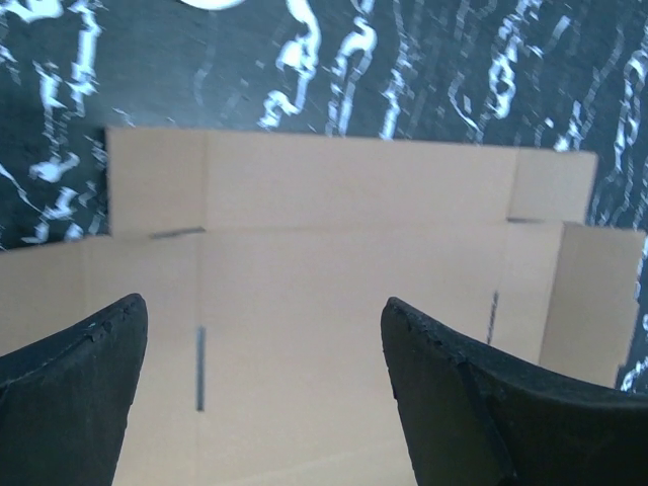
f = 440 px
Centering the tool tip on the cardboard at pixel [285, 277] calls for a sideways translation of 1.2 centimetres right.
